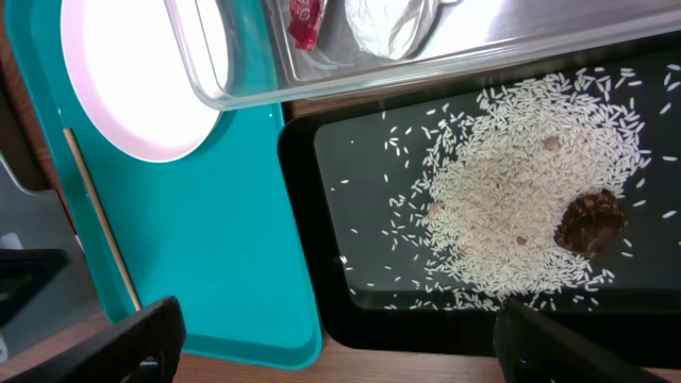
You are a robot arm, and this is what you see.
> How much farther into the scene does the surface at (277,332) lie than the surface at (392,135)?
about 98 millimeters
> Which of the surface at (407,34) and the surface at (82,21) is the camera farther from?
the surface at (82,21)
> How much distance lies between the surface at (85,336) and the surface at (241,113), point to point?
about 441 millimeters
